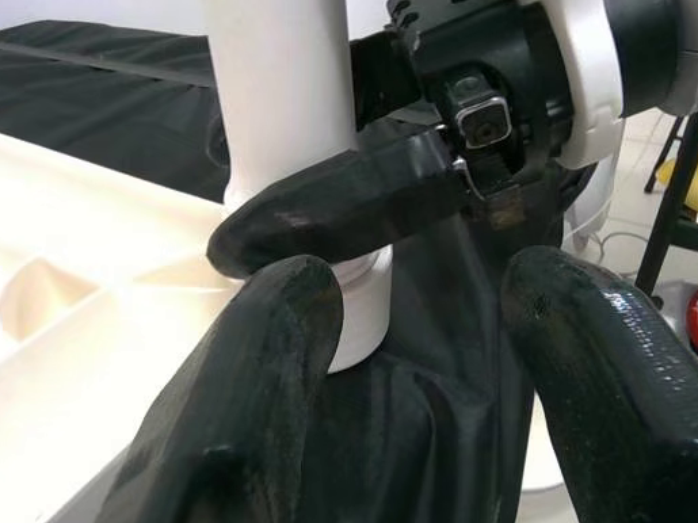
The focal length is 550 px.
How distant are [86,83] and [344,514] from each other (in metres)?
0.460

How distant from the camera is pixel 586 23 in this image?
12.1 cm

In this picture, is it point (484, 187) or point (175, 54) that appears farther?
point (175, 54)

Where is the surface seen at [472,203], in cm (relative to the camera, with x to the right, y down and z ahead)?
(3.1, -1.4, 13.7)

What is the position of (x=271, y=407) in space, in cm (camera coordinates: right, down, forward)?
(-0.9, 1.6, 6.3)

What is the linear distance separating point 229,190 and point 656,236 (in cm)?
87.7

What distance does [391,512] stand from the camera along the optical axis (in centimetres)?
15.5

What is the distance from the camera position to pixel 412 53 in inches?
5.09

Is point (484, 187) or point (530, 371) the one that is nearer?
point (530, 371)

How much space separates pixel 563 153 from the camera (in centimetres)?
14.3

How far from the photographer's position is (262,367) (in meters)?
0.066

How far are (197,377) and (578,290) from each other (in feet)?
0.161

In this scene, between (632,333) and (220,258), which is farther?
(220,258)

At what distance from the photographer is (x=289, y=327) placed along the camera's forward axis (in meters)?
0.076

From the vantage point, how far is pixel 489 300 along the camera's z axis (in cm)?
21.7

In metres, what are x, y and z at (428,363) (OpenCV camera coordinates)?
(0.028, 0.036, 0.195)

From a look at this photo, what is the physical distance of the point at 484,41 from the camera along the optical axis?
0.126 meters

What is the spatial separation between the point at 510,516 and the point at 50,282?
6.57 inches

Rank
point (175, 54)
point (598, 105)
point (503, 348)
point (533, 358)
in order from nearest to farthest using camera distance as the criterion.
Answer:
1. point (533, 358)
2. point (598, 105)
3. point (503, 348)
4. point (175, 54)

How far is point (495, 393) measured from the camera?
7.26 inches

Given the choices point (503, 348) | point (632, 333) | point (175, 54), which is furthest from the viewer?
point (175, 54)

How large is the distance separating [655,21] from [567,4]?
0.030 meters

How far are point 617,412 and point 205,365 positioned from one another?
47mm
